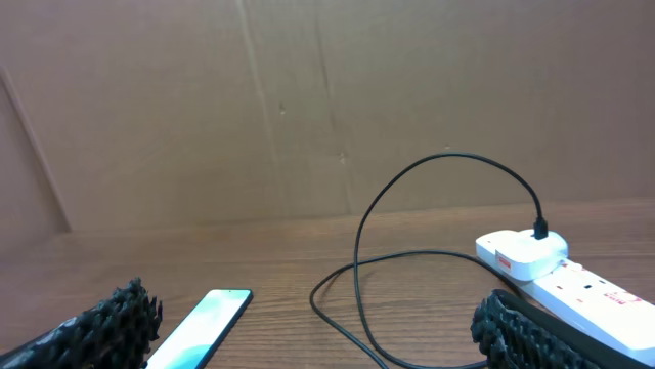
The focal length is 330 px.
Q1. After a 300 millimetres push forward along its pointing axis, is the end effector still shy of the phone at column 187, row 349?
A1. No

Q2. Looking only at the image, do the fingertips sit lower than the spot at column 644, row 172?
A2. Yes

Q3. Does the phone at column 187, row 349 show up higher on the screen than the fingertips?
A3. No

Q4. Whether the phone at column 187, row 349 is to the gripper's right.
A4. No

